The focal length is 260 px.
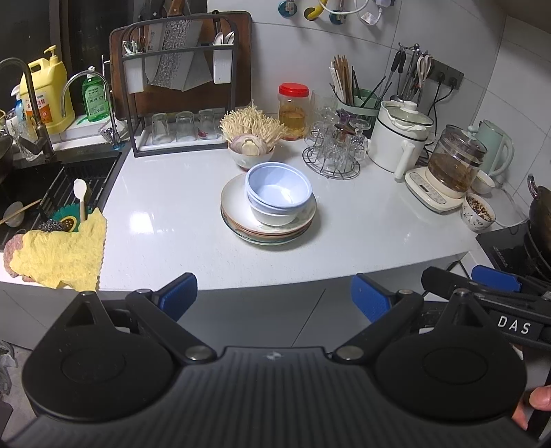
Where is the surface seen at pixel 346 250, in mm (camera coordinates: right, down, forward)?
(143, 69, 501)

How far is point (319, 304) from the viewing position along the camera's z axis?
536 millimetres

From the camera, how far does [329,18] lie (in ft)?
2.02

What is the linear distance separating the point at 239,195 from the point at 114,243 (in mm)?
279

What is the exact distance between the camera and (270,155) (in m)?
0.61

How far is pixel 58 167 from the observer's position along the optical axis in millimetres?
613

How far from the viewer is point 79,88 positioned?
67.1cm

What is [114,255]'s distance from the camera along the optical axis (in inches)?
16.61

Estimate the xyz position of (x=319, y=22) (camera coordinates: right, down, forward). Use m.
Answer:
(0.137, -0.597, 0.624)

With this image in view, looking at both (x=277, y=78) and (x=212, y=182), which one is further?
(x=277, y=78)

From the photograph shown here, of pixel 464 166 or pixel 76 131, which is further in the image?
pixel 76 131

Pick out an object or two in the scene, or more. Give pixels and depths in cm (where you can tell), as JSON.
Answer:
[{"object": "white counter", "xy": [165, 213], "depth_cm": 51.4}, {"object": "yellow cloth", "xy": [58, 255], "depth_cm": 38.2}, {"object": "small filled bowl", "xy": [476, 212]}, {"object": "white pot", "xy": [401, 137], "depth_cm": 65.2}, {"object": "sink", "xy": [51, 179]}, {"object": "glass kettle", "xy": [451, 165]}]

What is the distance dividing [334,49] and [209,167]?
1.806 ft

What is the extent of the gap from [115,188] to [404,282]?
732 mm

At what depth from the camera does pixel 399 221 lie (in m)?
0.58

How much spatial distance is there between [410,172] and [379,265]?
0.37 metres

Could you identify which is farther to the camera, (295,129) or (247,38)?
(295,129)

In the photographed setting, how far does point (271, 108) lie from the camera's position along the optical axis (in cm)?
81.5
